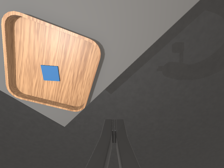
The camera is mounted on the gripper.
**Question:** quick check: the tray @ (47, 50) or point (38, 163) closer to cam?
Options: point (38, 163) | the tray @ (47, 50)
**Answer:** the tray @ (47, 50)

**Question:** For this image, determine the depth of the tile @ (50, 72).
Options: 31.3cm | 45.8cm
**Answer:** 31.3cm

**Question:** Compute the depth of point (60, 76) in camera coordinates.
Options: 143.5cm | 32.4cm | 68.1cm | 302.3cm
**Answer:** 32.4cm

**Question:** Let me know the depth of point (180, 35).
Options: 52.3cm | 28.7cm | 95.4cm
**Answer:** 95.4cm

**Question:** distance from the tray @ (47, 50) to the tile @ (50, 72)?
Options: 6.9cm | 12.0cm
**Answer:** 6.9cm

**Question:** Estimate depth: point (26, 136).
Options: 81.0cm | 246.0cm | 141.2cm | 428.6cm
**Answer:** 141.2cm

